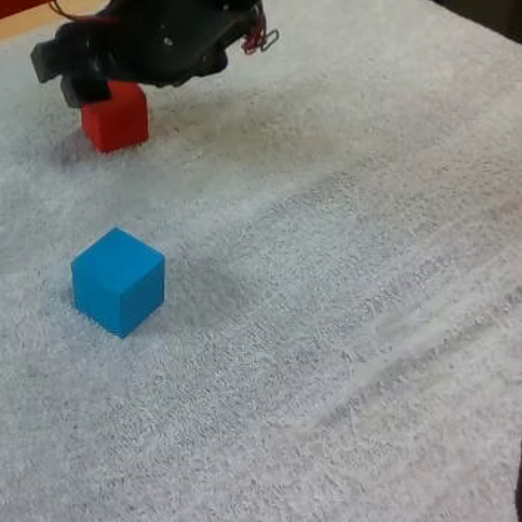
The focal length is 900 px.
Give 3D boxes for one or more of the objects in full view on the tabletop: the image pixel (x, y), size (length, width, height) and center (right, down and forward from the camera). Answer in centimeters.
blue cube: [119, 280], [3.9, 3.9, 4.5], [-8.2, 1.8, 52.1] cm

